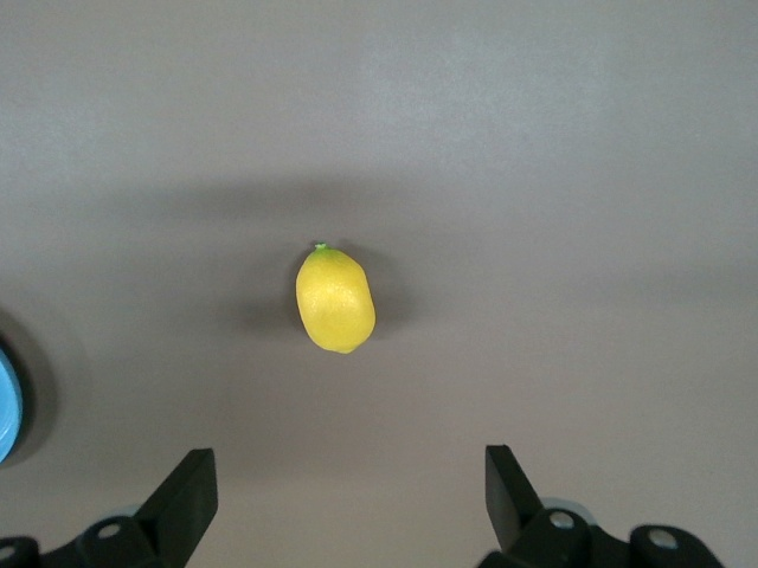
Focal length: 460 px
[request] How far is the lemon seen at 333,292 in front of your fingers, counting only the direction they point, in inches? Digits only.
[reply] 7.7
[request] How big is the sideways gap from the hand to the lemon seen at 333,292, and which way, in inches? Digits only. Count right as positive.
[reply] -1.0
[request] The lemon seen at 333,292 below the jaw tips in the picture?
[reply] no
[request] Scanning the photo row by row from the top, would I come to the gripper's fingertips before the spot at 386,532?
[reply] yes
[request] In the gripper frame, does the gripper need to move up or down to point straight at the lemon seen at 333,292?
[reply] up
